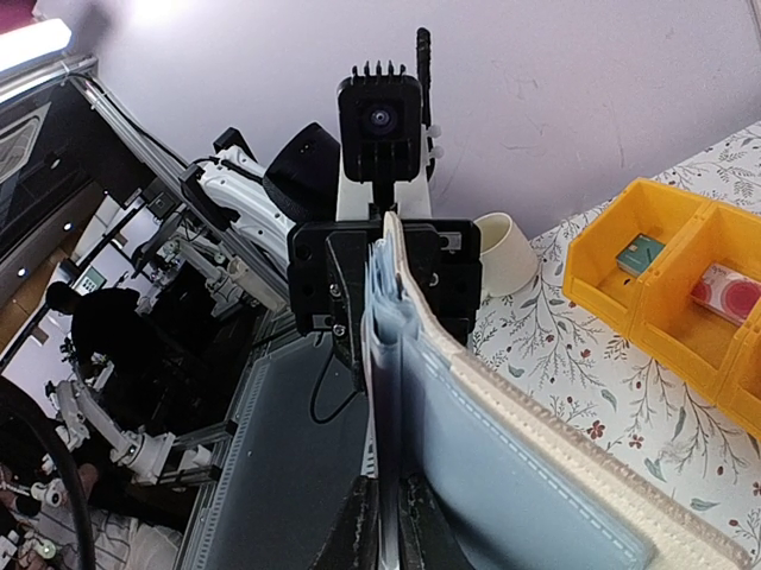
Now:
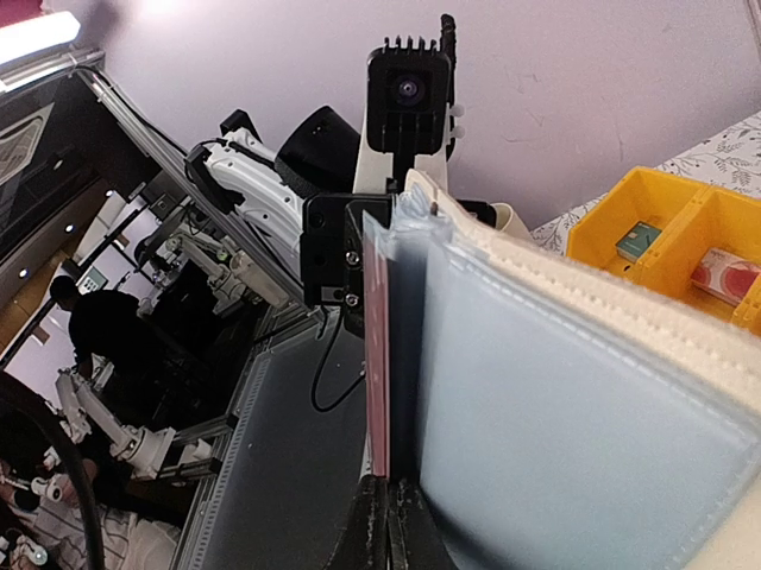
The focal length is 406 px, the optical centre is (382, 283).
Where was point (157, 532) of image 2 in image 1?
[158, 537]
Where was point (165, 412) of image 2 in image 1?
[165, 412]
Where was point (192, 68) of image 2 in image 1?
[185, 74]
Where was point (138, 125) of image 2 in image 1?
[132, 132]
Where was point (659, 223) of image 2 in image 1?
[660, 236]
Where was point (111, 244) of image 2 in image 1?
[109, 242]
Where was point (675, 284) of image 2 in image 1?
[675, 301]
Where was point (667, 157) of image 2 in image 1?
[669, 165]
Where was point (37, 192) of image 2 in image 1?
[35, 192]
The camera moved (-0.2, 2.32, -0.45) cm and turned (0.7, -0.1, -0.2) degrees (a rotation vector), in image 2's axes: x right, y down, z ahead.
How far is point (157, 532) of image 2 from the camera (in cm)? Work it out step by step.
Same point in image 1: (158, 537)
Lens distortion: too large to triangulate
Depth: about 72.1 cm
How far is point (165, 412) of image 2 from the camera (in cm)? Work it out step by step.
Same point in image 1: (165, 412)
Lens distortion: too large to triangulate
Depth: about 293.6 cm
